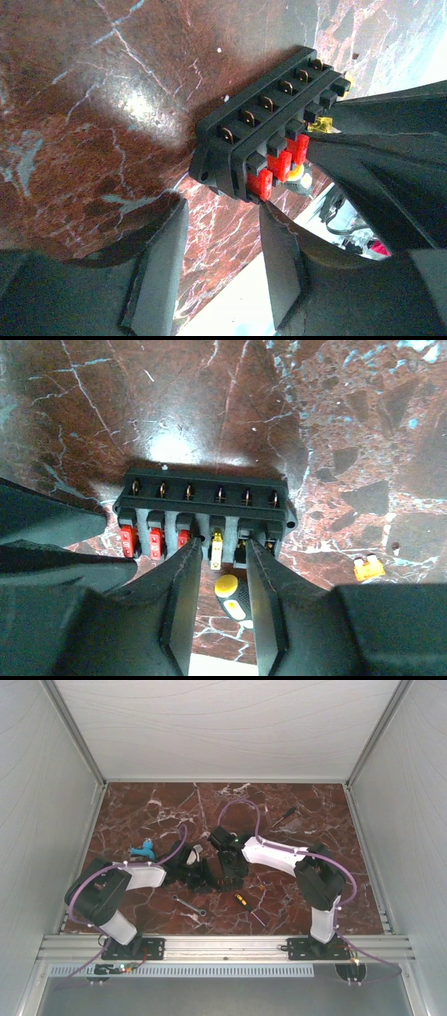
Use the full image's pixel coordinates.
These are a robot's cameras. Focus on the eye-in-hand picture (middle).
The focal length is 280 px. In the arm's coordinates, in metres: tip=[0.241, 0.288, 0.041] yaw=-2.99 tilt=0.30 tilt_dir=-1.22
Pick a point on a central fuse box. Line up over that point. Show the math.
Central fuse box: pixel (210, 497)
Where the gripper would land: (215, 543)
Gap right in the image ≈ -0.003 m
Gap up in the image ≈ 0.021 m
Image right, in the arm's axes = (cos(yaw), sin(yaw)) = (cos(-2.99), sin(-2.99)) = (-0.989, -0.151)
Image up, in the arm's axes = (-sin(yaw), cos(yaw)) = (0.151, -0.989)
Move = gap right · image right + gap up · image up = -0.003 · (-0.989, -0.151) + 0.021 · (0.151, -0.989) = (0.006, -0.020) m
New position = tip + move = (0.241, 0.288) + (0.006, -0.020) = (0.247, 0.268) m
Distance to move = √(0.006² + (-0.020)²) = 0.021 m
Lined up before moving (within 0.02 m)? 0.021 ≥ 0.02, so no
